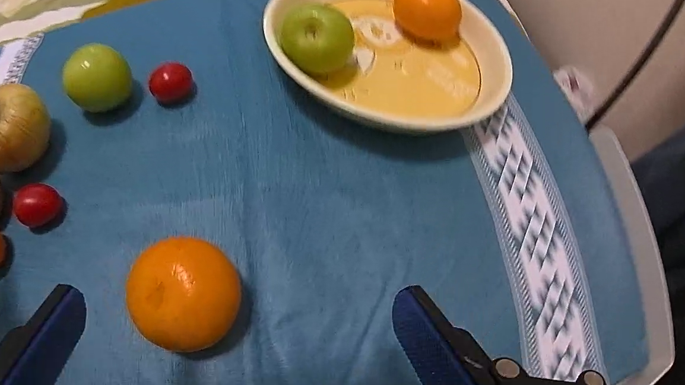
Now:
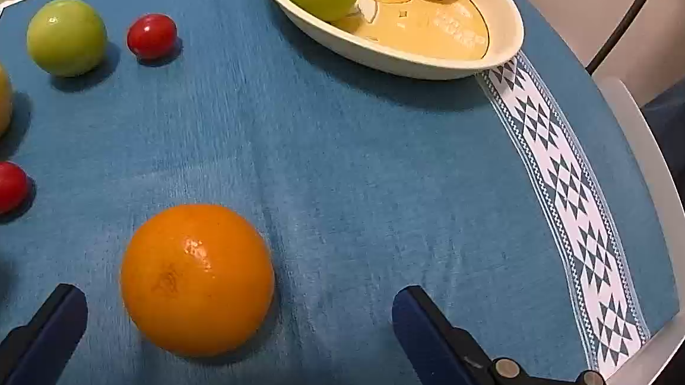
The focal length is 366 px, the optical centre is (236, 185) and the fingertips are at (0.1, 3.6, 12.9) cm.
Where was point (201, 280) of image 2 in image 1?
[182, 296]
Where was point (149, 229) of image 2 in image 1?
[149, 253]
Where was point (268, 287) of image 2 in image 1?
[235, 305]
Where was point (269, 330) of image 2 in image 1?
[237, 337]
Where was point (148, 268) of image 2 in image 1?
[145, 282]
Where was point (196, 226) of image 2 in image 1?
[183, 254]
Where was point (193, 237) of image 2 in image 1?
[180, 263]
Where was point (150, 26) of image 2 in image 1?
[168, 75]
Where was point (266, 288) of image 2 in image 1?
[233, 306]
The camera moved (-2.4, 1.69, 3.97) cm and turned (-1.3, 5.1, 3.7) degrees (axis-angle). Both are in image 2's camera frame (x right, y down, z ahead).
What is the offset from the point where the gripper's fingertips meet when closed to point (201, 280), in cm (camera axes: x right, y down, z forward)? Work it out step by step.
Same point in image 1: (182, 296)
Lens distortion: small
Corrected for the turn = (182, 296) rotated by (1.3, -5.1, -3.7) degrees = (156, 293)
Disparity in x = 156 − 201 = -45 px
Pixels from centre = 156 − 236 = -80 px
Depth = (focal length × move right − pixels from centre × move ahead) / disparity = (366 × (-2.4) − (-80) × 3.97) / (-45) = (-878.4 − (-317.6)) / (-45) = -560.8 / (-45) = 12.5 cm
Right of the camera = (x − centre x) × depth / focal length = (201 − 236) × 12.5 / 366 = -1.2 cm
Down from the camera = (y − centre y) × depth / focal length = (280 − 185) × 12.5 / 366 = 3.2 cm
Offset = (right, down, depth) − fingertips = (-1.2, 3.2, 12.5) − (0.1, 3.6, 12.9) = (-1.3, -0.4, -0.4) cm
Between the fingers? yes
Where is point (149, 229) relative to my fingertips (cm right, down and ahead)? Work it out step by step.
Same point in image 1: (149, 253)
Lens distortion: small
Corrected for the turn = (149, 253) rotated by (1.3, -5.1, -3.7) degrees = (119, 253)
Disparity in x = 119 − 149 = -30 px
Pixels from centre = 119 − 236 = -117 px
Depth = (focal length × move right − pixels from centre × move ahead) / disparity = (366 × (-2.4) − (-117) × 3.97) / (-30) = (-878.4 − (-464.49)) / (-30) = -413.91 / (-30) = 13.8 cm
Right of the camera = (x − centre x) × depth / focal length = (149 − 236) × 13.8 / 366 = -3.3 cm
Down from the camera = (y − centre y) × depth / focal length = (229 − 185) × 13.8 / 366 = 1.7 cm
Offset = (right, down, depth) − fingertips = (-3.3, 1.7, 13.8) − (0.1, 3.6, 12.9) = (-3.4, -1.9, 0.9) cm
Between the fingers? maybe
